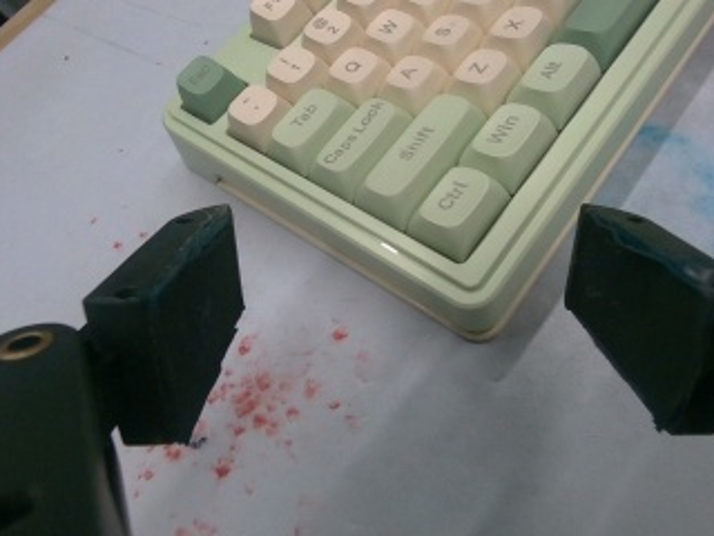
Query: Guess how far the point at (x=429, y=226) is from the lens. Round it.
Result: 5 inches
Query: depth of the point at (x=610, y=434)
Round it.
Result: 4 inches
Query: The point at (x=302, y=222) nearer to the lens than the point at (x=594, y=452)?
Result: No
Query: What's the depth of the point at (x=634, y=202) in this frame? Round it.
Result: 5 inches
Query: How much distance separates the camera from the point at (x=503, y=371)? Round it.
Result: 5 inches
Query: Report the point-to-point distance between the point at (x=610, y=434) and the point at (x=503, y=371). Round it.
Result: 1 inch
Query: How much distance separates the camera from the point at (x=666, y=193)? Round it.
Result: 5 inches
Query: Can you measure the point at (x=429, y=226) to the point at (x=666, y=193)? Round it.
Result: 3 inches
